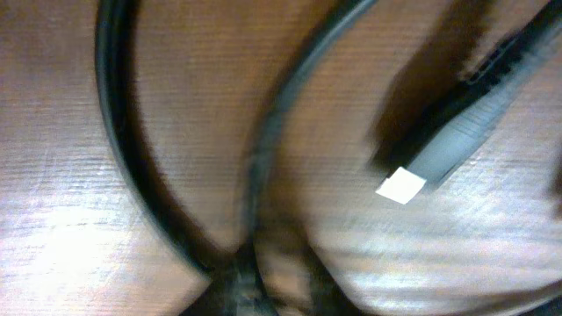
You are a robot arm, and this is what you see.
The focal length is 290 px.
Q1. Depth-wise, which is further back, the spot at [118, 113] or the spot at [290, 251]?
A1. spot at [290, 251]

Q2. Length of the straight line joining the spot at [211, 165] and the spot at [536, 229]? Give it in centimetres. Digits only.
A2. 10.5

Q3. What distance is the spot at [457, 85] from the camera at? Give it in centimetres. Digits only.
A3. 7.1

